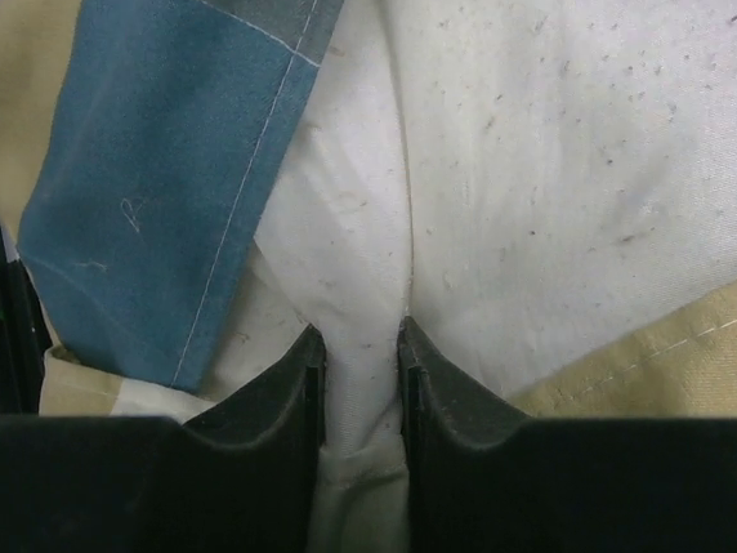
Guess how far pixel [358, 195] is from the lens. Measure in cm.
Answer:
about 14 centimeters
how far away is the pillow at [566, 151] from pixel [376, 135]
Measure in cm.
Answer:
about 5 centimeters
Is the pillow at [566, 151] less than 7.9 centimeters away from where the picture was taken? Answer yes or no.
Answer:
no
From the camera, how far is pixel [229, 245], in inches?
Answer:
about 5 inches
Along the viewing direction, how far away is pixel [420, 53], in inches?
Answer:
about 5 inches
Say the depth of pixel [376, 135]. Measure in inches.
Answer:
about 5 inches
